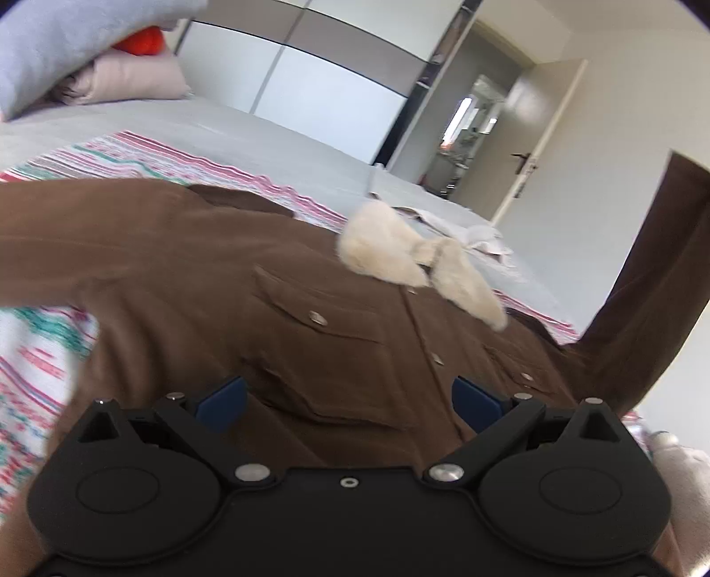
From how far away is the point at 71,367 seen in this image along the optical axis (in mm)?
126

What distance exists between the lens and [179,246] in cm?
21.6

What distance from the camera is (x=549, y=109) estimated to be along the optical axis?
1628 millimetres

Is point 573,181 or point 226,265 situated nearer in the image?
point 226,265

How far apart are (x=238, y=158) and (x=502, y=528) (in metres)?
0.671

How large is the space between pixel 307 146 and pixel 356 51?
3.726 feet

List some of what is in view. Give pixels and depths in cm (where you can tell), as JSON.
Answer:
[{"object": "cream fleece collar", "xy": [378, 243], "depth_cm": 37.6}, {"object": "grey bed", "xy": [274, 133]}]

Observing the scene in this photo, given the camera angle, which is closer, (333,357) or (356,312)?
(333,357)

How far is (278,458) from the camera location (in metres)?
0.142

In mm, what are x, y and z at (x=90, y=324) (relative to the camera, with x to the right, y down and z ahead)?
(-151, 14, 151)

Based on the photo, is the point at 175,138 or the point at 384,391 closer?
the point at 384,391

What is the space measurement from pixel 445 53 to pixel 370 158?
89.1cm

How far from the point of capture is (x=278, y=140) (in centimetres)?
87.8

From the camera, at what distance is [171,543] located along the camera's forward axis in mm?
37

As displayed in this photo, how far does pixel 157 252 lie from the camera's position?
19.8cm

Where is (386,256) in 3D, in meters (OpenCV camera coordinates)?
(0.045, -0.049, 0.367)

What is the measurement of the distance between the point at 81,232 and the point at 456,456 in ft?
0.829

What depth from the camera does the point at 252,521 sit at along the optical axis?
0.046 meters
